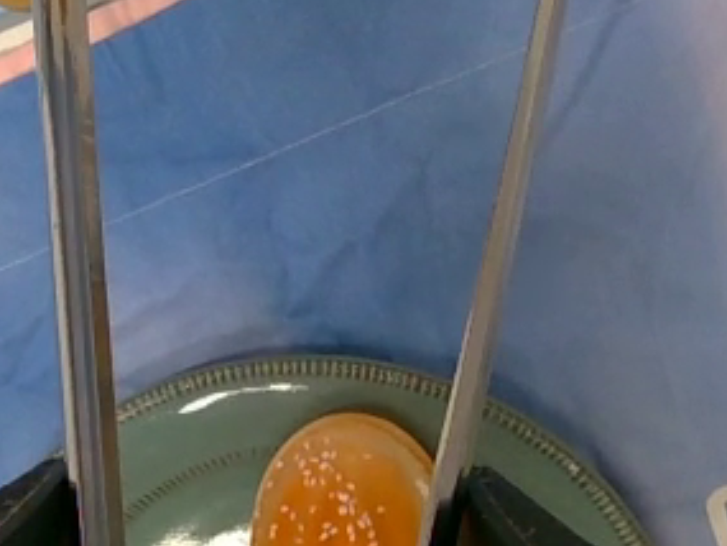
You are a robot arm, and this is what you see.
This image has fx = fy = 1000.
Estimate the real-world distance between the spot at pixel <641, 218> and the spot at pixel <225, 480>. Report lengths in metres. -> Estimated: 0.139 m.
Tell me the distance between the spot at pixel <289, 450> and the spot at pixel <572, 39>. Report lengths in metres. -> Close to 0.132 m.
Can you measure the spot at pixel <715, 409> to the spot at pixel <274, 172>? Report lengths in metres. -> Roughly 0.141 m.
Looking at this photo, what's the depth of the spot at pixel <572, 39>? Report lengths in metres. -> 0.273 m or so.
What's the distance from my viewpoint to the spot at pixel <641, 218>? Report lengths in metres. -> About 0.278 m.
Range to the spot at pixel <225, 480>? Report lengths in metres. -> That's 0.288 m.
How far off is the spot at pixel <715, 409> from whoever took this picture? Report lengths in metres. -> 0.284 m or so.
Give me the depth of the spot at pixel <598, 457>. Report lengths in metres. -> Looks like 0.287 m.
